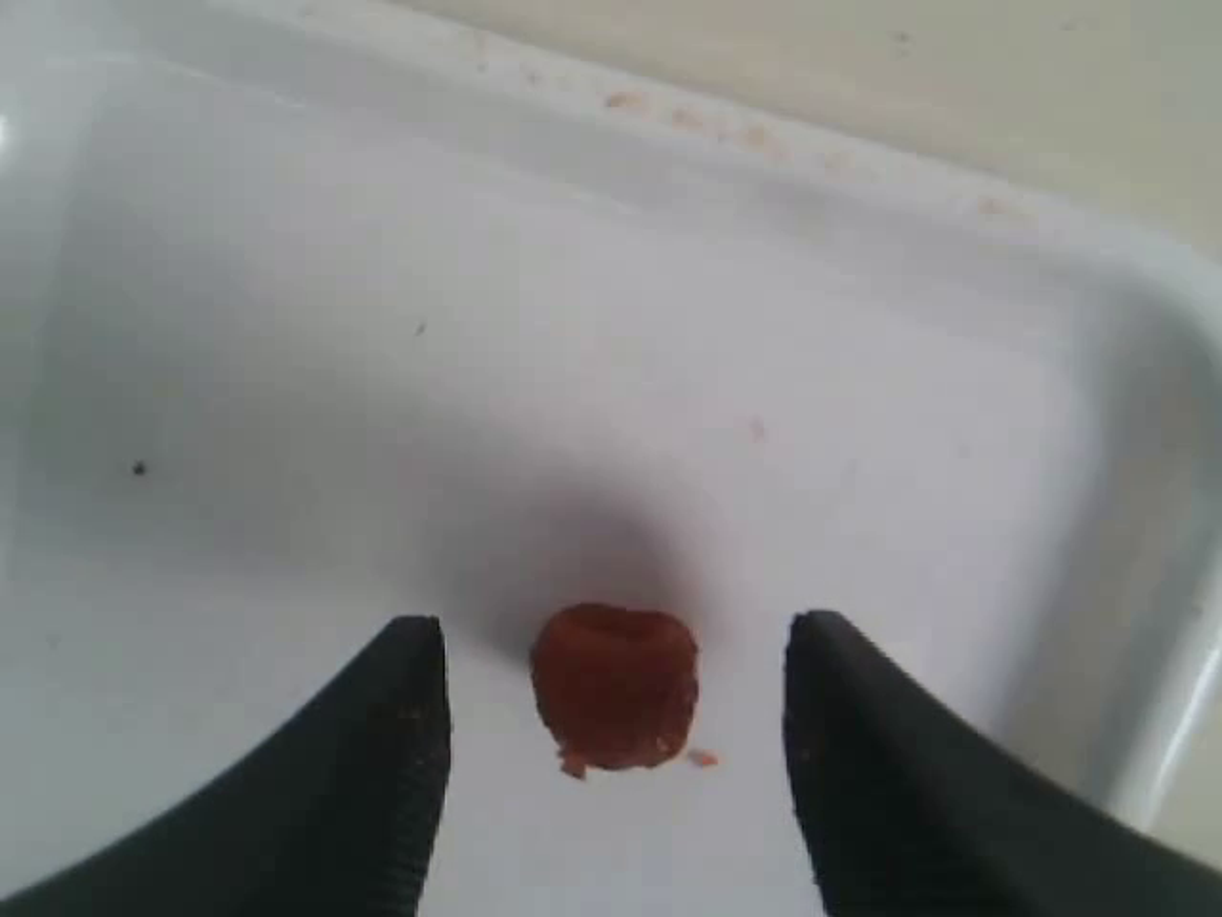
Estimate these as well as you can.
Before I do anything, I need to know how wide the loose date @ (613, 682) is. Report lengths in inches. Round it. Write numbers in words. One inch
